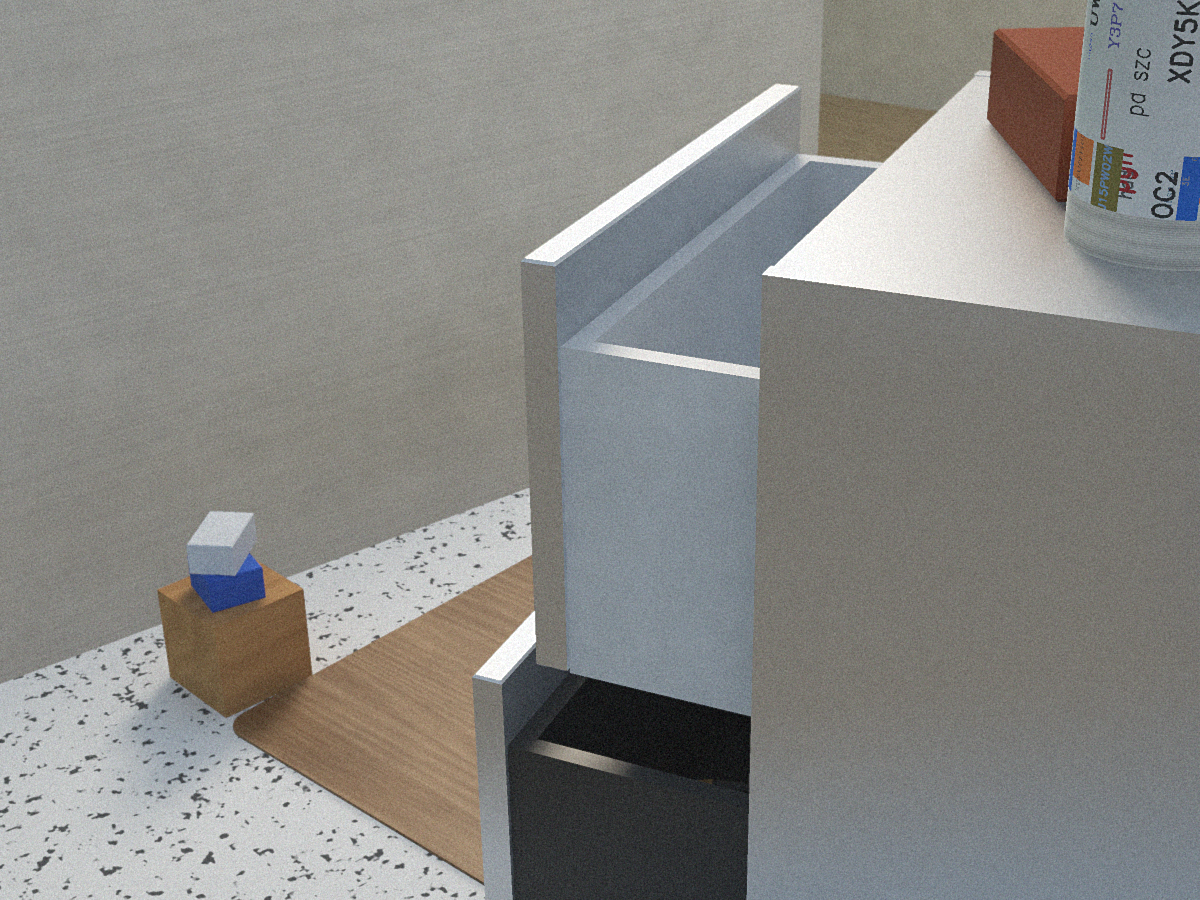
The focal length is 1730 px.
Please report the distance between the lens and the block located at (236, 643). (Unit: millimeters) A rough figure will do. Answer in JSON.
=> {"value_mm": 871}
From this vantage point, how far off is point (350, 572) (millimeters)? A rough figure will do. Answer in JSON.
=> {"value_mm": 1013}
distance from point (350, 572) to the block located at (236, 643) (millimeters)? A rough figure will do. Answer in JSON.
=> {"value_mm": 149}
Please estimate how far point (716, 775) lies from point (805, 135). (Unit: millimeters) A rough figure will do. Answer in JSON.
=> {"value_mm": 743}
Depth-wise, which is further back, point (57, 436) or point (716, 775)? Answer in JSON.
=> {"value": "point (57, 436)"}
